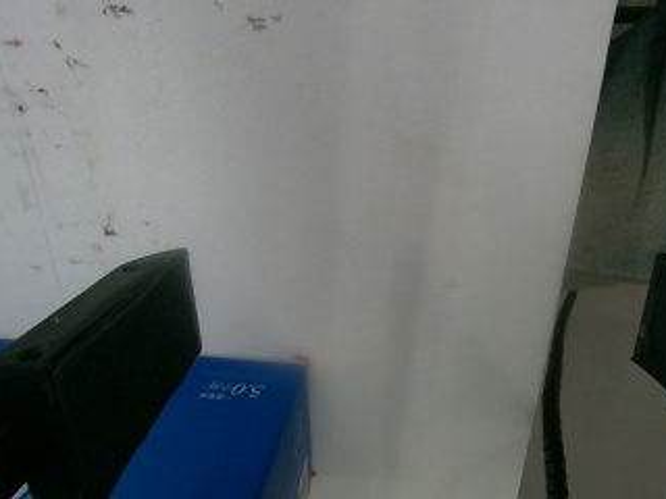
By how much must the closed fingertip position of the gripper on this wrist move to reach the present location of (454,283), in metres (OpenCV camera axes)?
(0.049, 0.012, 0.137)

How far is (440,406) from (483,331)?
0.196 ft

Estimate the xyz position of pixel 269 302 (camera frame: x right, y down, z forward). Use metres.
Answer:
(-0.037, 0.031, 0.272)

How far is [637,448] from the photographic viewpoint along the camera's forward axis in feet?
3.25

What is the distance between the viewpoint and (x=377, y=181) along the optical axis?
235mm

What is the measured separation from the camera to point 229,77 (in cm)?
22.8

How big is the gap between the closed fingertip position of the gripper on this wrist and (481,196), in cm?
13.5

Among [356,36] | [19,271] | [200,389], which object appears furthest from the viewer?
[19,271]

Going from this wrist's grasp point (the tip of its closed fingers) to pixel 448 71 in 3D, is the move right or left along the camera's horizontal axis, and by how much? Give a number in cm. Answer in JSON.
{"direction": "right", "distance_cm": 3.6}

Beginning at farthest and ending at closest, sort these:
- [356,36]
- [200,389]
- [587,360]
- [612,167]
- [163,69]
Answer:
1. [587,360]
2. [612,167]
3. [200,389]
4. [163,69]
5. [356,36]

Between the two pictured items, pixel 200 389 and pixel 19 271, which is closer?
pixel 200 389

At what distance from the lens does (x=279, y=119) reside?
0.761 feet

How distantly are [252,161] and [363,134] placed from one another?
0.197 feet

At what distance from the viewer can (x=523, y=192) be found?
0.738 feet

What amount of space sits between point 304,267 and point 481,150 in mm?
115

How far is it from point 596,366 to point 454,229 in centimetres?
90.3

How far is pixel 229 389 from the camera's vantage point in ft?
0.86

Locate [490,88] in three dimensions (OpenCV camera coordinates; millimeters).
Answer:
(75, -77, 210)

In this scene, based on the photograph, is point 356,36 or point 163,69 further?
point 163,69

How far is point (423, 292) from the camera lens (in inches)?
9.98

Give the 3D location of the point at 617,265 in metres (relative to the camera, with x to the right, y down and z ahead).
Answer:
(0.223, 0.012, 0.336)

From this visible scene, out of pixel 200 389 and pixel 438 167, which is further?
pixel 200 389

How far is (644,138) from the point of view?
0.30 m

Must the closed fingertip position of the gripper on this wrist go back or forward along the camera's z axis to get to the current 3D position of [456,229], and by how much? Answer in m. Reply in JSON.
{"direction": "forward", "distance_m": 0.125}

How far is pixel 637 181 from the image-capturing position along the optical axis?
309mm

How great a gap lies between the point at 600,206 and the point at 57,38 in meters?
0.35

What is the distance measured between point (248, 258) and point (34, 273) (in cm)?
13.7
